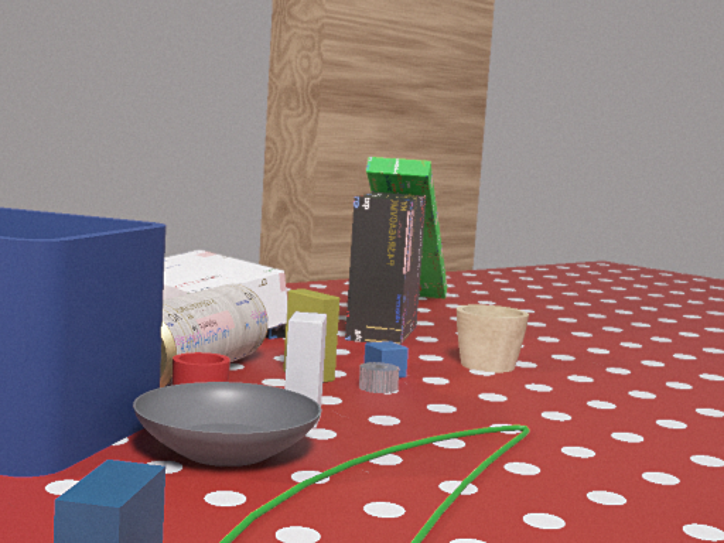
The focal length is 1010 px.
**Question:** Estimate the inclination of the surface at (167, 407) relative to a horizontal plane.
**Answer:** 47 degrees

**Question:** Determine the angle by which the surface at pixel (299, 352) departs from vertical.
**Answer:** 0 degrees

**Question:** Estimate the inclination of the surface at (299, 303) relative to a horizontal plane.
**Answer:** 90 degrees

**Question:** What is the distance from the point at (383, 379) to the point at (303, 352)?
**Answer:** 10.5 cm

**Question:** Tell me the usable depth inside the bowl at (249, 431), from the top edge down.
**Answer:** 1.8 cm

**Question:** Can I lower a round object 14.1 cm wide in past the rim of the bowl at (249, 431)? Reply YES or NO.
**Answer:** NO

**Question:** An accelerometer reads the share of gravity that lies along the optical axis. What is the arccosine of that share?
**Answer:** 82 degrees

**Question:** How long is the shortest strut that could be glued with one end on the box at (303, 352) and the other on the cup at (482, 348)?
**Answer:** 17.4 cm

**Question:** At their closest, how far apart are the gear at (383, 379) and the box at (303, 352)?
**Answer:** 7.0 cm

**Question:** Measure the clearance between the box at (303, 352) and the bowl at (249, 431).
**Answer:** 0.9 cm

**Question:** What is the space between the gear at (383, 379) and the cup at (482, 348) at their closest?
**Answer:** 8.4 cm

